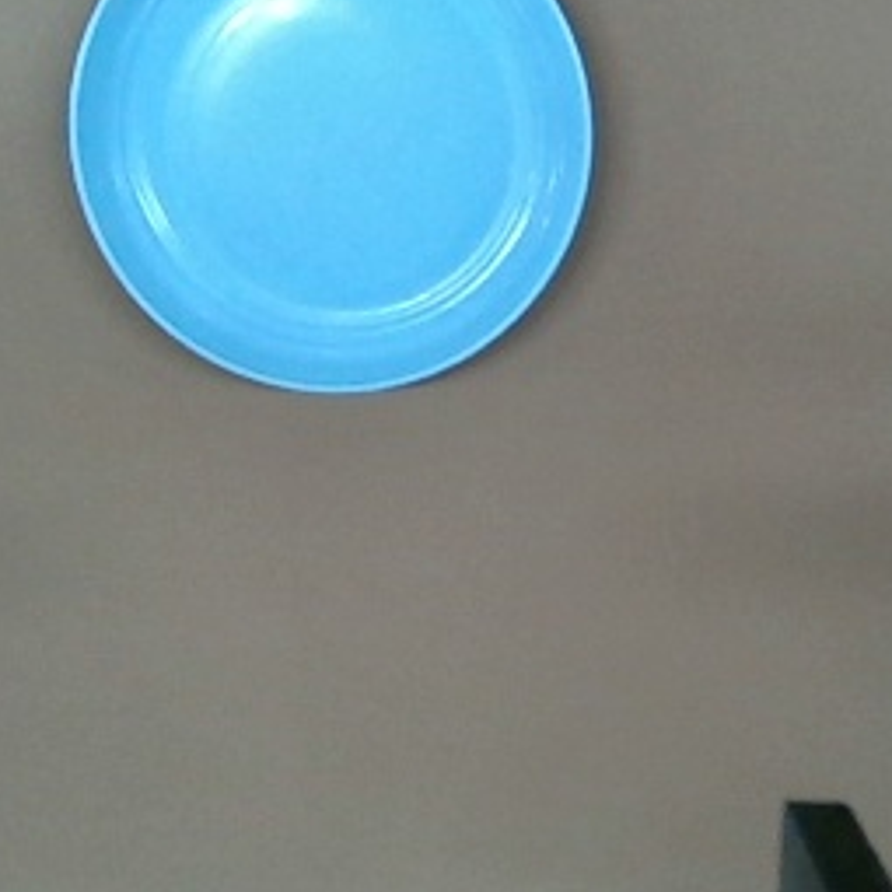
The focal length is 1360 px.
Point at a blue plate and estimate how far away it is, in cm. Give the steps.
Location: (330, 106)
Edges: (71, 129), (589, 129)
Size in the image = 589 − 71 = 518 px
Real size ≈ 19.8 cm
Depth = focal length × real size ÷ size in the image = 1360 × 19.8 ÷ 518 = 52.0 cm
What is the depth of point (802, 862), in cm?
13.5
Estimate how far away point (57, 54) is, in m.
0.53
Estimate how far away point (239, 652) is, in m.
0.58
